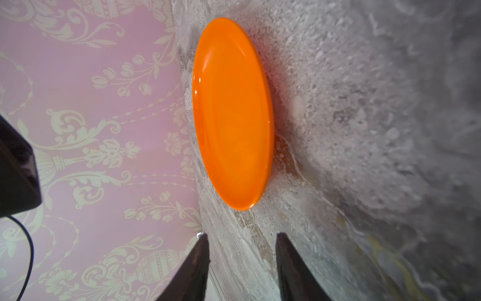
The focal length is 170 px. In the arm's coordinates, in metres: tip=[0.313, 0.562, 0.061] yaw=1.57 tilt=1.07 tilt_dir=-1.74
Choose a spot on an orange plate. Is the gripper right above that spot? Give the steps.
Orange plate: at (231, 94)
Going straight down, the gripper lands at: (294, 218)
Gap right in the image ≈ -0.067 m
Gap up in the image ≈ 0.073 m
Image right, in the arm's axes = (cos(yaw), sin(yaw)) = (cos(1.57), sin(1.57)) = (0.001, 1.000)
Image up, in the arm's axes = (-sin(yaw), cos(yaw)) = (-1.000, 0.001)
Move = gap right × image right + gap up × image up = -0.067 × (0.001, 1.000) + 0.073 × (-1.000, 0.001) = (-0.073, -0.067) m
Target = tip + move = (0.313, 0.562) + (-0.073, -0.067) = (0.240, 0.495) m
Length of the move = √((-0.073)² + (-0.067)²) = 0.099 m
Lined up (within 0.02 m)? 0.099 ≥ 0.02, so no
